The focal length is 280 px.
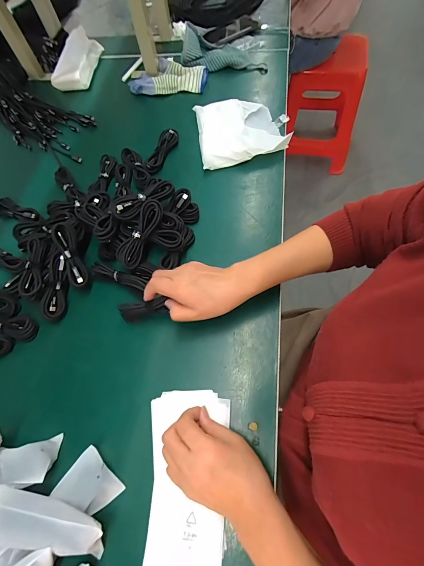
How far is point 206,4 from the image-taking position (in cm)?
82.0

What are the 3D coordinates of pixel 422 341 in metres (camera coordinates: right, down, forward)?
(0.146, 0.041, 0.192)

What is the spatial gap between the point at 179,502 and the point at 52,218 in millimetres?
481

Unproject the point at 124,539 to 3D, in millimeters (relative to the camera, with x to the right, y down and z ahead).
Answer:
(-101, 294, 319)

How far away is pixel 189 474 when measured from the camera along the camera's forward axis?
27.2 cm

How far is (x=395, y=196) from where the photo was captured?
350mm

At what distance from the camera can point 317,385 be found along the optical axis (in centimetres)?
25.6

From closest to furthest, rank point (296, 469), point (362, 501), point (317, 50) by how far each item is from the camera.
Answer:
point (362, 501) < point (296, 469) < point (317, 50)

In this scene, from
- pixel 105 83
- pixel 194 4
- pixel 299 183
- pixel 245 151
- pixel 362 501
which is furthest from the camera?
pixel 299 183

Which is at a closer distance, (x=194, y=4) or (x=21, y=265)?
(x=21, y=265)

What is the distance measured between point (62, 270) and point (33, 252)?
0.064m

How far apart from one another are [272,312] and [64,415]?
32.2cm

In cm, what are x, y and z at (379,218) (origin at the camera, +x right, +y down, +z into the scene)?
(21.2, -8.1, 35.1)

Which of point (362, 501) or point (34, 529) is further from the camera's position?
point (34, 529)

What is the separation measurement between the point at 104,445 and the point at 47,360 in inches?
5.96

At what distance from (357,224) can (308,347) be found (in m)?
0.194

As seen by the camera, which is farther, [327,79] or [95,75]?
[327,79]

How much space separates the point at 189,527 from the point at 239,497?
8.7 cm

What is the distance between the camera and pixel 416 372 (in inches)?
7.53

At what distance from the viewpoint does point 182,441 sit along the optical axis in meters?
0.293

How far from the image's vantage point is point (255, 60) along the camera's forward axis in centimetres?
70.3

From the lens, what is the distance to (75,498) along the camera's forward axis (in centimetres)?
31.4

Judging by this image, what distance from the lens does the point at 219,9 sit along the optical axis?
790 millimetres
